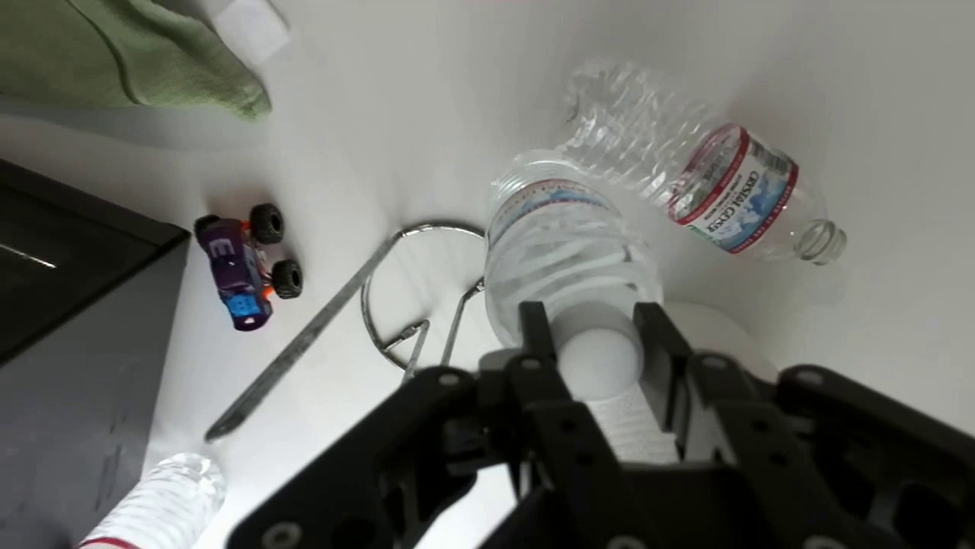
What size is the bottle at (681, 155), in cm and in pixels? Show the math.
Real size ~ 19.9 cm
Endpoints: (568, 92), (844, 246)
Apparent size = sqrt((844 - 568)**2 + (246 - 92)**2) = 316 px
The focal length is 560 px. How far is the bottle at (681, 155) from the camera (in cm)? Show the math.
Distance = focal length * real size / apparent size = 560 * 19.9 / 316 = 35.3 cm
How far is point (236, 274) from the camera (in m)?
0.382
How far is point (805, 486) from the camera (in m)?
0.081
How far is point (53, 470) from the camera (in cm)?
34.0
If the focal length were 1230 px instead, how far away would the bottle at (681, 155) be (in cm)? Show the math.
Distance = focal length * real size / apparent size = 1230 * 19.9 / 316 = 77.5 cm
